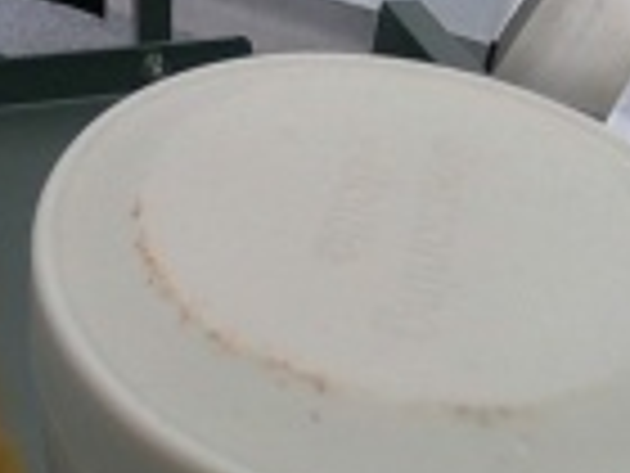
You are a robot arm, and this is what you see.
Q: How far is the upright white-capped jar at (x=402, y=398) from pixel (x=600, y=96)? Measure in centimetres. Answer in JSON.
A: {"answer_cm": 211.1}
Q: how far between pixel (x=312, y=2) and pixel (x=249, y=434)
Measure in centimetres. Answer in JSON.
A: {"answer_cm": 217.1}
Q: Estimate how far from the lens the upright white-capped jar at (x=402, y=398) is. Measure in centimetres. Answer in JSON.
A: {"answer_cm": 7.0}
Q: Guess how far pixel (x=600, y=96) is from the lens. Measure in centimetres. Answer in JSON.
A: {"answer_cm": 208.3}
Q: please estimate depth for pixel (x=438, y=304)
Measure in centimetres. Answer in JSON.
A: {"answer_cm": 7.8}
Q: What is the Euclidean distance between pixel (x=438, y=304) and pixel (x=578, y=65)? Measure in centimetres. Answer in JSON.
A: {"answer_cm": 219.4}
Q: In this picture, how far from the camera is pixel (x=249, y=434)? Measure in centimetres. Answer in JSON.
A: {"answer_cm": 6.6}
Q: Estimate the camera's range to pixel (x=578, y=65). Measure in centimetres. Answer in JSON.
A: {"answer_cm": 217.3}
